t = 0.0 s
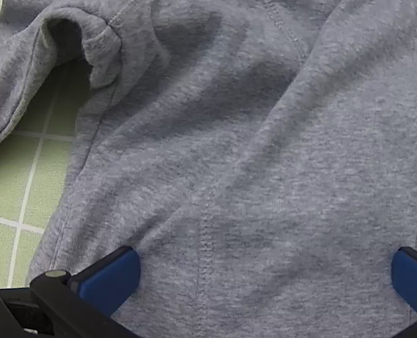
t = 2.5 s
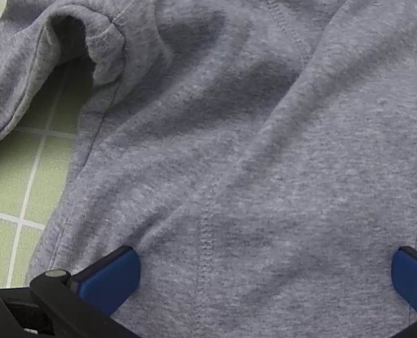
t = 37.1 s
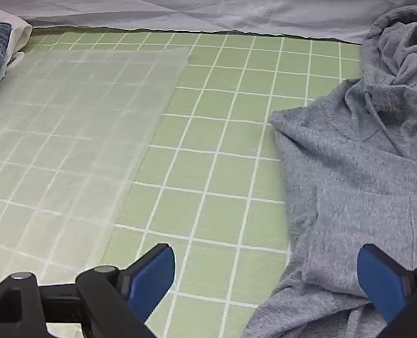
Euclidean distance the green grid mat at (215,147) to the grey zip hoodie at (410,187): 0.184 m
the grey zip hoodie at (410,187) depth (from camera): 0.300 m
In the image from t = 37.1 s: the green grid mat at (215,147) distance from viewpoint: 0.366 m
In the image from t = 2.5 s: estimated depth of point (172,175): 0.183 m
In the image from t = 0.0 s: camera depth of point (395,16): 0.193 m
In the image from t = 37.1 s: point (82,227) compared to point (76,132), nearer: Point (82,227)
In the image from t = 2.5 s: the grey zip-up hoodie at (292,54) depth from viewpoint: 0.182 m
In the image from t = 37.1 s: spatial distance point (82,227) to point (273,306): 0.176 m
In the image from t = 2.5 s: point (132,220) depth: 0.176 m
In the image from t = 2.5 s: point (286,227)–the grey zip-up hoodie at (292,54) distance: 0.085 m
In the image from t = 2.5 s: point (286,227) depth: 0.161 m
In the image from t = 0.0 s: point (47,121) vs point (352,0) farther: Point (47,121)
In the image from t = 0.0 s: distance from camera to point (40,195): 0.217 m
